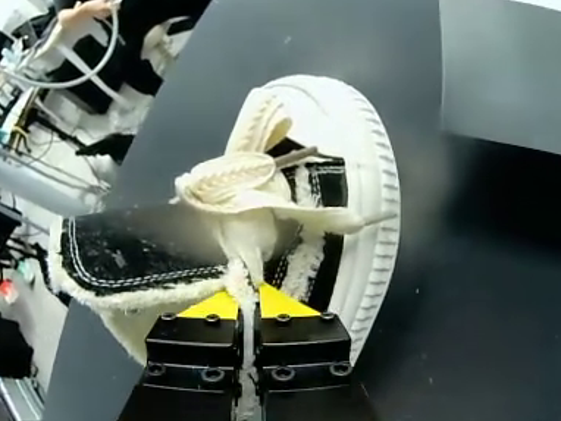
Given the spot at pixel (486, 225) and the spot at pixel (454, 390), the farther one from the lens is the spot at pixel (486, 225).
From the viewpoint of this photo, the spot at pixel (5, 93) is 207.9 cm away.
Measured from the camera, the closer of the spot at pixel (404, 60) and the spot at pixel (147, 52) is the spot at pixel (404, 60).
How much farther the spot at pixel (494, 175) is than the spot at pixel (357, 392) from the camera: 13.7 cm.
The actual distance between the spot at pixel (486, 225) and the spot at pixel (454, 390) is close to 12.5 cm.
